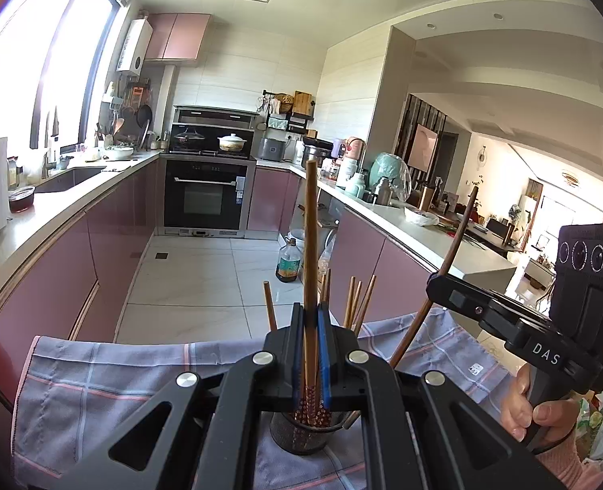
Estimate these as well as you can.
Query: What's the distance from my viewpoint to the spot at pixel x=237, y=222? I need it in metres. A rough figure will do.
Result: Looks like 2.4 m.
Query: What's the distance from my viewpoint to the spot at pixel x=276, y=334? I need it in metres. A rough figure will do.
Result: Looks like 0.1 m.
Query: What's the distance from my viewpoint to the spot at pixel x=170, y=264? I need it in metres. A rough figure will do.
Result: Looks like 1.8 m.
Query: What's the distance from my viewpoint to the spot at pixel x=274, y=223? I need it in metres. A rough figure will do.
Result: Looks like 2.5 m.
Query: What's the distance from my viewpoint to the spot at pixel x=223, y=63? I need it in metres. A rough figure will do.
Result: Looks like 2.0 m.
Query: What's the distance from my viewpoint to the spot at pixel x=432, y=315? I need it in metres. A rough figure will do.
Result: Looks like 0.6 m.
Query: What's the distance to the spot at pixel x=406, y=101 from the camera position? I need it in metres. A rough figure will do.
Result: Estimated at 3.0 m.
